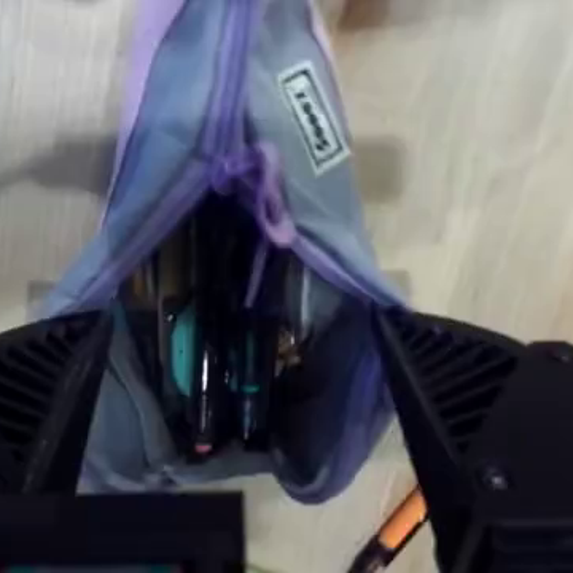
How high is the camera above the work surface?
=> 10.6 inches
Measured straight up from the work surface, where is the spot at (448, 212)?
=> 0.0 inches
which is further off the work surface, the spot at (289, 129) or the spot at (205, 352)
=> the spot at (289, 129)
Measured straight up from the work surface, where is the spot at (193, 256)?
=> 1.9 inches
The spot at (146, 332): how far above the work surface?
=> 1.1 inches
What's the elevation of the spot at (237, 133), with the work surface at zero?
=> 3.1 inches
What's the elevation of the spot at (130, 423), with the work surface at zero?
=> 1.6 inches
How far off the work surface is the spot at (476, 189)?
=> 0.0 inches
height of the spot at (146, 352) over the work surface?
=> 1.2 inches
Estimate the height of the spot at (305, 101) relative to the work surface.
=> 2.5 inches
